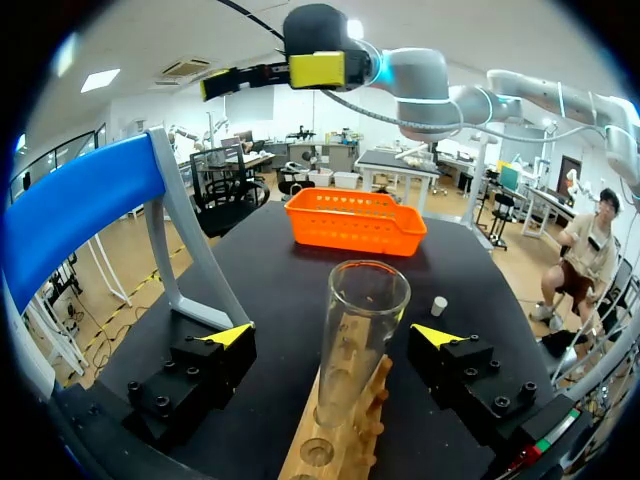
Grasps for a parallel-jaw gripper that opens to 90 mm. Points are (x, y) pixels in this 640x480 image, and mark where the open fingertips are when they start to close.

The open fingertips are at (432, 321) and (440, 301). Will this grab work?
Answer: Yes

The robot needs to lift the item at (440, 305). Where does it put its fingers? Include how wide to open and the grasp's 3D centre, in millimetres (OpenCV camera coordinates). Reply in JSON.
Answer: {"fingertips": [[424, 305], [447, 316]], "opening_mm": 43, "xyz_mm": [169, 97, 296]}

